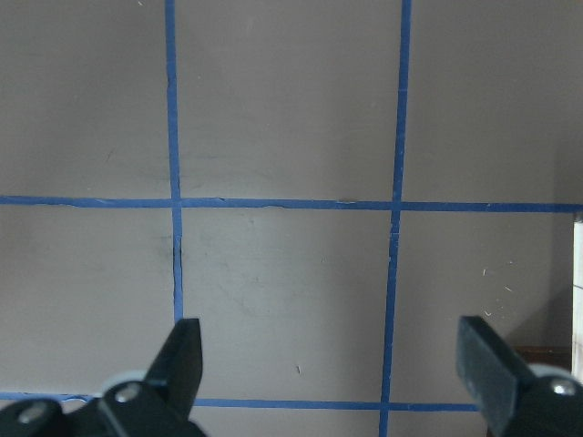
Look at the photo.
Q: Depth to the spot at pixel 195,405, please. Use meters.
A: 0.496 meters
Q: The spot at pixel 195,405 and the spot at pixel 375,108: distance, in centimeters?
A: 39.1 centimeters
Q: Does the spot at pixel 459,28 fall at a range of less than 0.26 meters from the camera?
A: no
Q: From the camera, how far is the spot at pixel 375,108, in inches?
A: 17.2 inches
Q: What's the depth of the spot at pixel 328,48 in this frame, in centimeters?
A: 42.7 centimeters
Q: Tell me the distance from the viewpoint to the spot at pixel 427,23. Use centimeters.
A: 42.2 centimeters
